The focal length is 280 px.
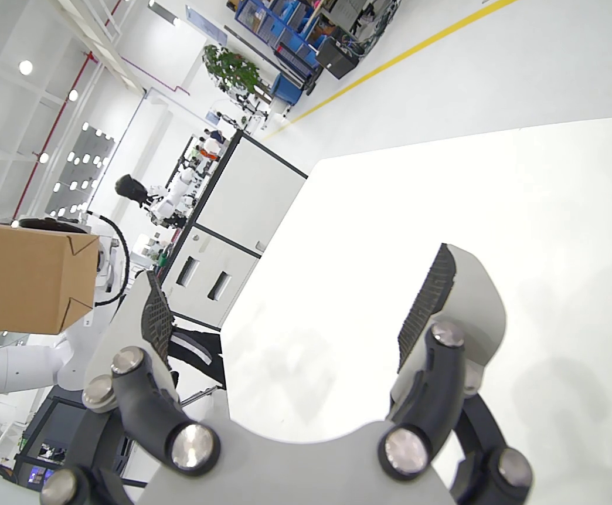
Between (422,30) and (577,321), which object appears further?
(422,30)

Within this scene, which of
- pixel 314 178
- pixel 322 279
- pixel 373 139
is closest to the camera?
pixel 322 279

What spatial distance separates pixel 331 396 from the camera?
347 mm

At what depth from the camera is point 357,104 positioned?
260.2 cm

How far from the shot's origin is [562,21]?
1077 millimetres

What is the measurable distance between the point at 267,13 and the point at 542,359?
217.01 inches

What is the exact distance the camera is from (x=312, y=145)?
3.131 m

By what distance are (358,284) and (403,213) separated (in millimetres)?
119

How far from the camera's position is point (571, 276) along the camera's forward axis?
0.198m

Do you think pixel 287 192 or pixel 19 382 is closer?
pixel 19 382

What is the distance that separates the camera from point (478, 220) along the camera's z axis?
0.290 m

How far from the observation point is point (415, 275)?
0.327 metres

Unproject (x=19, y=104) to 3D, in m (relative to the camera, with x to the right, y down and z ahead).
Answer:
(-4.407, -2.285, 4.003)

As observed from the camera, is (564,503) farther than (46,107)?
No

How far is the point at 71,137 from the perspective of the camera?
492.7 cm

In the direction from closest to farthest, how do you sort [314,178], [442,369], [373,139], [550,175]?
1. [442,369]
2. [550,175]
3. [314,178]
4. [373,139]

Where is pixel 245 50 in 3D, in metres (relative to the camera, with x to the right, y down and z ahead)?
(-0.947, -3.061, 4.217)

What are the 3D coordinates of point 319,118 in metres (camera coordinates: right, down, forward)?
(0.129, -1.586, 3.356)

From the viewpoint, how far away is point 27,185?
15.935 ft

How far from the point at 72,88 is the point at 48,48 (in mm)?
934

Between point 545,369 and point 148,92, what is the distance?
6541 mm

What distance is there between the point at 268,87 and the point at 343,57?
68.56 inches

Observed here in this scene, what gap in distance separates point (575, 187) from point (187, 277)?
3.458ft
